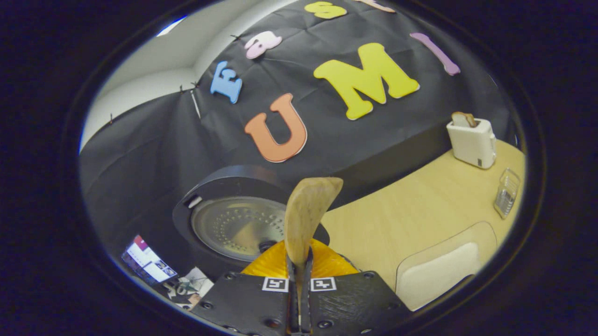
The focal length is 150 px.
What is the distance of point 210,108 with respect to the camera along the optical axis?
0.818m

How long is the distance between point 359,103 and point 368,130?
0.433 feet

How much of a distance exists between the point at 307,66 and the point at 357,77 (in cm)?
22.9

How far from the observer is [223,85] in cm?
71.6

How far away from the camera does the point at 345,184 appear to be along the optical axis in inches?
27.72

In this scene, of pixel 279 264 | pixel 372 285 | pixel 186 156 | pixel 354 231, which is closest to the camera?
pixel 372 285

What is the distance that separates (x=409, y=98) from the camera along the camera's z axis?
1.286ft

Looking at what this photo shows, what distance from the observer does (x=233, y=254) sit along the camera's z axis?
218mm

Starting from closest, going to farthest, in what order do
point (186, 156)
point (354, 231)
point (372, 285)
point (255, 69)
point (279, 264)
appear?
point (372, 285) → point (279, 264) → point (354, 231) → point (255, 69) → point (186, 156)

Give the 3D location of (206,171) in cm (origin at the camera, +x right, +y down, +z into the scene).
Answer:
(-55.6, -8.0, 84.7)

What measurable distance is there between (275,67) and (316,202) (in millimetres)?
818

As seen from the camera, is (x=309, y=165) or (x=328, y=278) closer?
(x=328, y=278)

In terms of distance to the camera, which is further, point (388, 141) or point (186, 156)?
point (186, 156)

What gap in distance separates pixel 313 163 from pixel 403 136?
1.423 feet

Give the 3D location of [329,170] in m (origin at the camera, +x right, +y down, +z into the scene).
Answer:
(0.154, -0.064, 0.699)

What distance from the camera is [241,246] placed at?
0.212 metres

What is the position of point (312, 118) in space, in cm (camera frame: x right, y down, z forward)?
(7.5, -31.8, 62.2)

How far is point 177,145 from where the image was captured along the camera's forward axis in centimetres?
74.0

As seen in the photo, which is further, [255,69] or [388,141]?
[255,69]

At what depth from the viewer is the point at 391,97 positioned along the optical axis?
0.429 meters

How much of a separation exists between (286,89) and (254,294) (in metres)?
0.785

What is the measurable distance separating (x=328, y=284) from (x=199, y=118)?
1209 mm

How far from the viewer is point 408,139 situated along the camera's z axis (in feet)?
1.585
